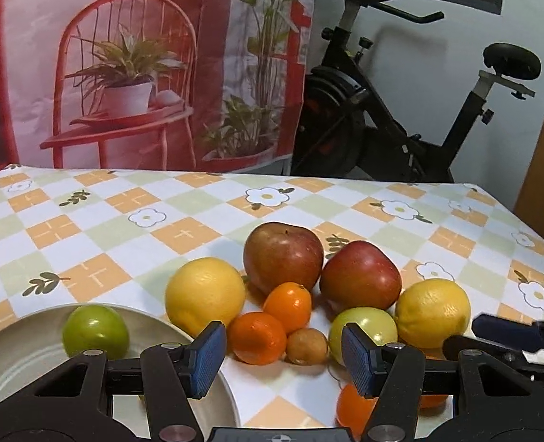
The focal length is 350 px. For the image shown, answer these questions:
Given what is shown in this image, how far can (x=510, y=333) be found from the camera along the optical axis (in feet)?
0.617

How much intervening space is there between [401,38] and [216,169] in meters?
0.986

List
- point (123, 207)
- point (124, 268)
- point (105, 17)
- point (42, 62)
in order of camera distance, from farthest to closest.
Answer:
point (105, 17), point (42, 62), point (123, 207), point (124, 268)

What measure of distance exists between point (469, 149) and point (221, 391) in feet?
4.685

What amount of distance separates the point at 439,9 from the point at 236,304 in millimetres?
1501

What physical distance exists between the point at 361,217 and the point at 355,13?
1099mm

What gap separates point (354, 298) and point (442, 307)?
66 mm

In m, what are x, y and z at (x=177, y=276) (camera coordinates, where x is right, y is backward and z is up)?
(-0.065, -0.236, -0.038)

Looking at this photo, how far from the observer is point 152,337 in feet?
0.734

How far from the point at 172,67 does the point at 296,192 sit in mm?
640

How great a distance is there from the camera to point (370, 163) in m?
1.365

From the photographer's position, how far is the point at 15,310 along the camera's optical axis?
240mm

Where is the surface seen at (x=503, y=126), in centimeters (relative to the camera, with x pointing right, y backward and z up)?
(90.2, -114.3, 38.9)

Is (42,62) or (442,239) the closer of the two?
(442,239)

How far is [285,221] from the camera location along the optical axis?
1.345 feet

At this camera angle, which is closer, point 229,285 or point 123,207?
point 229,285

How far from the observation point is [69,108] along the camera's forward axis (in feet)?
2.363

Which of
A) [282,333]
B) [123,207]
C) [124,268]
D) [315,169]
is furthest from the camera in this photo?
[315,169]

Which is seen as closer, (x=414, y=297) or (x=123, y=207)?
(x=414, y=297)

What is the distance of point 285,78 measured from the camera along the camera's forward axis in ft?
4.043

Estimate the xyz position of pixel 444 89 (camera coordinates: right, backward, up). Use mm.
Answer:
(699, -1269, 552)

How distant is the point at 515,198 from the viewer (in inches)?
46.80

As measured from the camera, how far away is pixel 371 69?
1473mm
